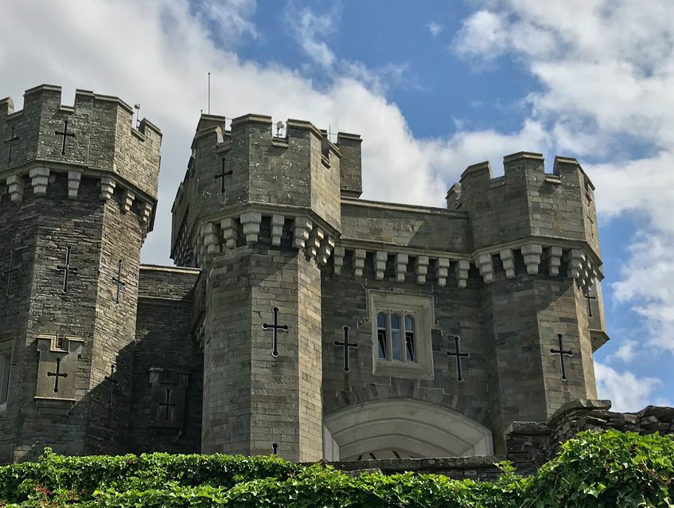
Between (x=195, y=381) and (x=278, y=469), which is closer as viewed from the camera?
(x=278, y=469)

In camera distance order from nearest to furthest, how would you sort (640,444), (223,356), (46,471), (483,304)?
1. (640,444)
2. (46,471)
3. (223,356)
4. (483,304)

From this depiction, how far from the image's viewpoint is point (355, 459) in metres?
20.2

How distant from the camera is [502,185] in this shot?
22011 millimetres

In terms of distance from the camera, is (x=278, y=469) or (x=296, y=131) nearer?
(x=278, y=469)

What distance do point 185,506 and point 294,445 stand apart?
25.3ft

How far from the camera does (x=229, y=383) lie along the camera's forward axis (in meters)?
17.9

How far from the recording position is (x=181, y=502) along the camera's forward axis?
9851 mm

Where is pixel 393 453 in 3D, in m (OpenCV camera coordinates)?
(1.30, 4.58, 21.25)

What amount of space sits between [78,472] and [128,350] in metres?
8.11

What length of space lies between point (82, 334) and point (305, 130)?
6.60 metres

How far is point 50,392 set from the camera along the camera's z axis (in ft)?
62.2

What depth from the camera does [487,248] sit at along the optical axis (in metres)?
21.5

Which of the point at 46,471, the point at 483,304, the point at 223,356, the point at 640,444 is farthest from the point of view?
the point at 483,304

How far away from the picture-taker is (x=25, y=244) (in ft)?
67.4

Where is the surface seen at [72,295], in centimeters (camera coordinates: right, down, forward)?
(-580, 91, 2014)

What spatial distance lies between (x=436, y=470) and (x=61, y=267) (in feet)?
35.2

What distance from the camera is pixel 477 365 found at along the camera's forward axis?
20.9 metres

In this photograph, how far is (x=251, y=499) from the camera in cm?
992

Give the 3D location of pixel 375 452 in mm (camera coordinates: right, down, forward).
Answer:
(871, 4519, 21032)

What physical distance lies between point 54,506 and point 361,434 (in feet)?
34.2

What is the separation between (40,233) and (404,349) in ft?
28.0

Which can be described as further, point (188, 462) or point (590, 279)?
point (590, 279)
